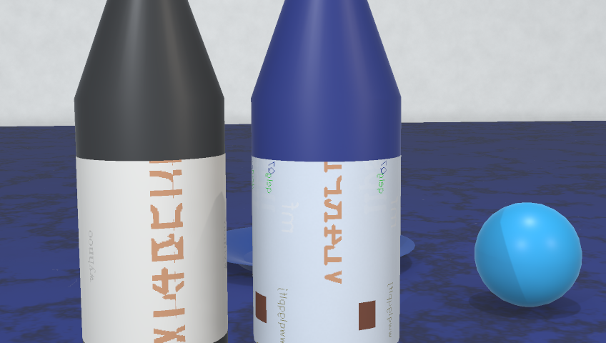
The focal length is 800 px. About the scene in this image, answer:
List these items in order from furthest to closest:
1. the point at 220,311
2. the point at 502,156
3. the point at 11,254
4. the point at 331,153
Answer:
1. the point at 502,156
2. the point at 11,254
3. the point at 220,311
4. the point at 331,153

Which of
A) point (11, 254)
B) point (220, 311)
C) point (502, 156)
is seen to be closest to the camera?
point (220, 311)

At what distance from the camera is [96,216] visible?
30.6 centimetres

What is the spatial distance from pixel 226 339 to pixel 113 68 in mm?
120

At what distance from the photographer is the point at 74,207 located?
36.81 inches

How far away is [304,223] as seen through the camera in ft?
0.973

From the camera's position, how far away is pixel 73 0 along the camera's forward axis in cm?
272.3

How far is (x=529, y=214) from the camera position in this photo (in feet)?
1.624

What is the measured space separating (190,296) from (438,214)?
594 mm

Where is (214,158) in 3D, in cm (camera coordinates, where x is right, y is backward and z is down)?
(-3.5, -31.6, -0.5)

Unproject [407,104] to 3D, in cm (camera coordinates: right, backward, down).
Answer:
(37.8, -288.1, -24.1)

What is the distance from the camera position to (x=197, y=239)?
1.019 feet

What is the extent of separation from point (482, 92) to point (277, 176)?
2.702 m

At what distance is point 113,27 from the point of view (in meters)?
0.306

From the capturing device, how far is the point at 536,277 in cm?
48.3

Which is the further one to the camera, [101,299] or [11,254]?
[11,254]

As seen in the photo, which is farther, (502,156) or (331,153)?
(502,156)

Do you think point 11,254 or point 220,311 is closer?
point 220,311

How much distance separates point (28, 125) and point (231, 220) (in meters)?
2.111

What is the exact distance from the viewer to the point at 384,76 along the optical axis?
30.3 centimetres

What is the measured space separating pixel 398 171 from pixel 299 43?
0.063 meters

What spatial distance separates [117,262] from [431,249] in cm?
42.8

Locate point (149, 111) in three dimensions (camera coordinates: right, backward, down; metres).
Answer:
(-0.057, -0.297, -0.022)
